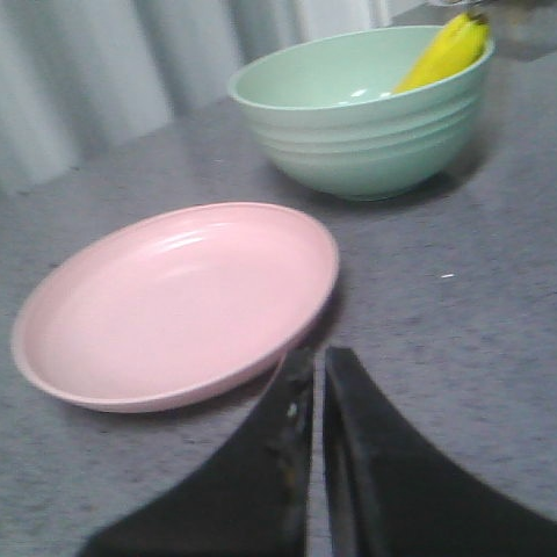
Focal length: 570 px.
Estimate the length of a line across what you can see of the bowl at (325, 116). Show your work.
Real span ~ 16.0 cm
Edge pixels: (253, 134), (482, 96)
Apparent span = sqrt((482 - 253)**2 + (134 - 96)**2) = 232 px
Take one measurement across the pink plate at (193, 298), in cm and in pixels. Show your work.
Real span ~ 18.7 cm
Edge pixels: (16, 362), (337, 255)
Apparent span = sqrt((337 - 16)**2 + (362 - 255)**2) = 338 px
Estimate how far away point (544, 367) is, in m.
0.277
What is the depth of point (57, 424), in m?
0.303
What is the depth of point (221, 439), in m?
0.274
